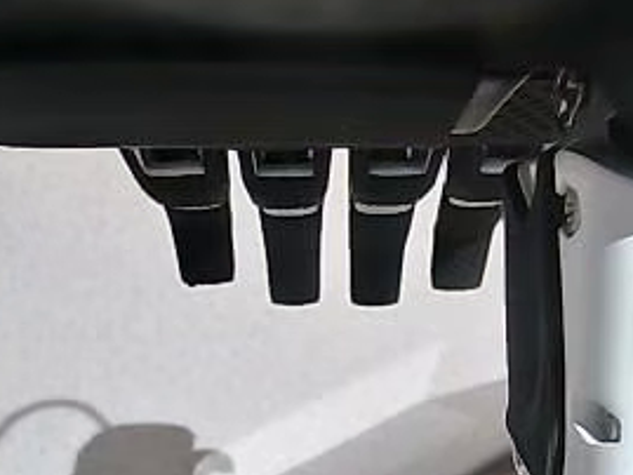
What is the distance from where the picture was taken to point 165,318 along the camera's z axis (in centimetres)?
71.8

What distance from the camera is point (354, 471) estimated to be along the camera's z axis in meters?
0.70

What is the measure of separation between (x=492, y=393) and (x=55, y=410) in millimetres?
432

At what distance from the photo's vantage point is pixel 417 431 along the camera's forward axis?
2.416 ft

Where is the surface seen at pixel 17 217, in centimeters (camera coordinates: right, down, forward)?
(-27.6, -1.6, 72.1)

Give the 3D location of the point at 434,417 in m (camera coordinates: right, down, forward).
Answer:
(0.119, 0.182, 0.749)

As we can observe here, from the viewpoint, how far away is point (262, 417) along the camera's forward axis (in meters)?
0.70

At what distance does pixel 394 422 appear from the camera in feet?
2.41

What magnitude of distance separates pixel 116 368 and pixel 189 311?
88mm

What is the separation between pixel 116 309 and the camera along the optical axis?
70.8cm

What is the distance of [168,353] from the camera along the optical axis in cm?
70.2

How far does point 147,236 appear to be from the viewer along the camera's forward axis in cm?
74.9

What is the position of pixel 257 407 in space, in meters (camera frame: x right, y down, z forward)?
(-0.056, 0.161, 0.702)

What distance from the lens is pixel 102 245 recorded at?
0.73 meters
